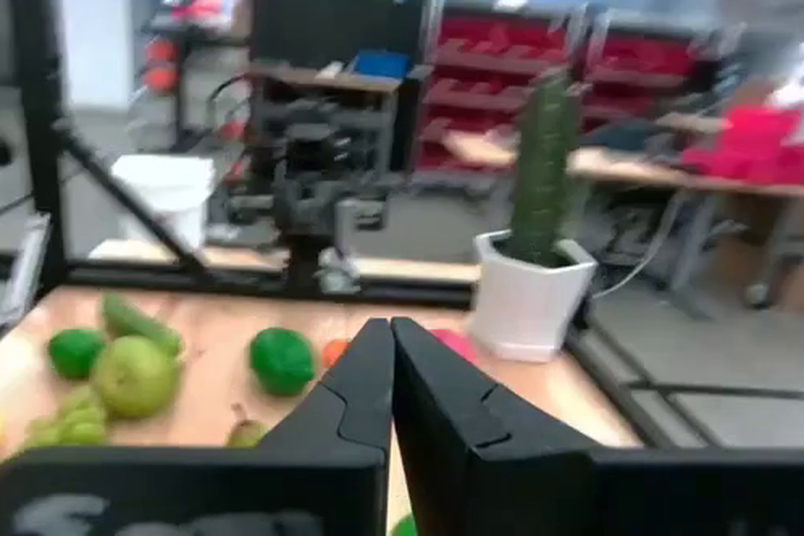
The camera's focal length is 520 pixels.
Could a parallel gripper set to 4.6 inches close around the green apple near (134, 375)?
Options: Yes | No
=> Yes
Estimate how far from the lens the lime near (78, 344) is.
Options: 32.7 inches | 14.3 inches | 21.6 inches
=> 21.6 inches
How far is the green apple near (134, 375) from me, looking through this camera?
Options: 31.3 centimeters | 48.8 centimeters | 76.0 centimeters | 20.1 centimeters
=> 48.8 centimeters
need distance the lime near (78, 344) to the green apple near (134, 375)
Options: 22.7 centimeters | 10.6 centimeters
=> 10.6 centimeters
